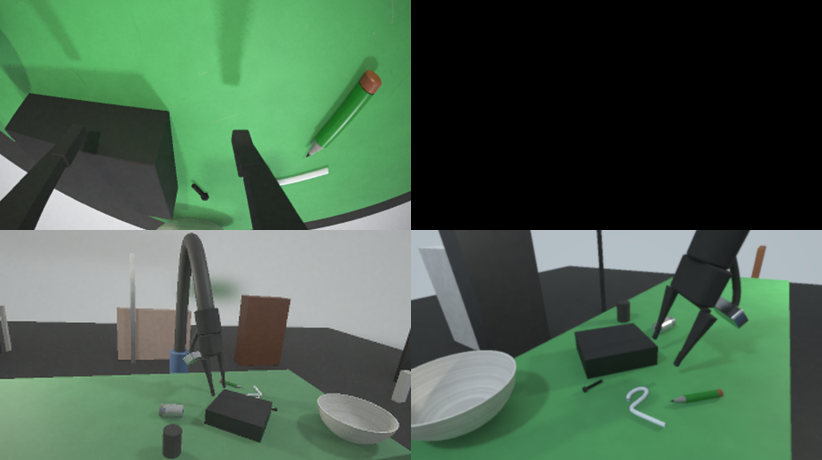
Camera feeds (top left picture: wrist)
How far in front of the end effector tip, along its axis, is the bolt?

Roughly 66 millimetres.

Does the end effector have to travel left to line up with the bolt?

No.

in my own camera frame should I move up or down so I'm pointing straight at the bolt

Down.

